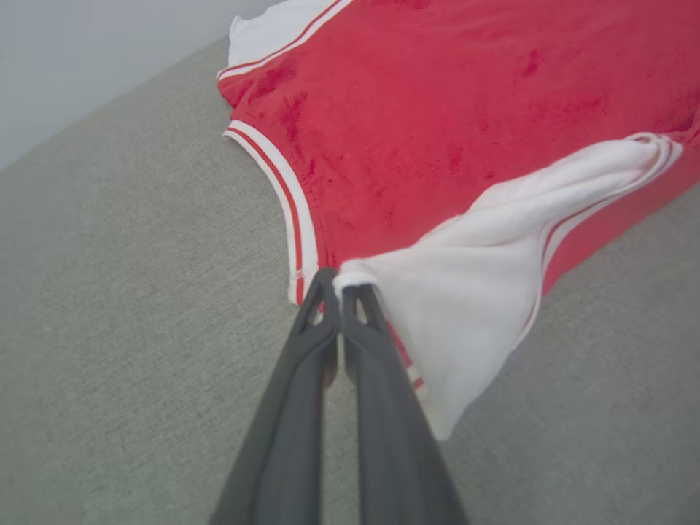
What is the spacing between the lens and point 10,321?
0.792 feet

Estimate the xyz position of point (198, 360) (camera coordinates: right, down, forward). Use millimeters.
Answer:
(-80, 52, 192)

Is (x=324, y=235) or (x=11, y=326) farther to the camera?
(x=11, y=326)

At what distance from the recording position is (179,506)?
167mm

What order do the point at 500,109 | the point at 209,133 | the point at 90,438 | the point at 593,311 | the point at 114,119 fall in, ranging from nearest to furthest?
the point at 593,311
the point at 90,438
the point at 500,109
the point at 209,133
the point at 114,119

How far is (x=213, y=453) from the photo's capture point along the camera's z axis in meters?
0.173

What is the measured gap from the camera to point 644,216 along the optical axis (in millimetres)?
177

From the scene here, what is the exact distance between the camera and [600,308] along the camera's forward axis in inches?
6.59

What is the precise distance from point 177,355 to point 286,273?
7.3cm

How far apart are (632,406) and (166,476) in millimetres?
219

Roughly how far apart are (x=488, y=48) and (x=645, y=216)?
0.501 feet

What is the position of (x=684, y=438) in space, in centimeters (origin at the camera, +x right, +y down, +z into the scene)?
(14.7, 7.8, 14.7)

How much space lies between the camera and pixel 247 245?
8.47 inches

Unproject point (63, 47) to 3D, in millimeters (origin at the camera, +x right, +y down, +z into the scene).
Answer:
(-372, -280, 445)

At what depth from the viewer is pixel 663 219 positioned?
175 mm

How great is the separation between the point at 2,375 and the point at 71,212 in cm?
12.2

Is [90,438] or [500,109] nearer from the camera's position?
[90,438]

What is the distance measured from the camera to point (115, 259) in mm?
236

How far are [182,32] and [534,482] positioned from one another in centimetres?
62.7

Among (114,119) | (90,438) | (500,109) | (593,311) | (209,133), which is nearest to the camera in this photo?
(593,311)

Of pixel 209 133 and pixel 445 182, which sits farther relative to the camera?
pixel 209 133

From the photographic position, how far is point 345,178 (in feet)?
0.712

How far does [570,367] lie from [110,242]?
0.286m
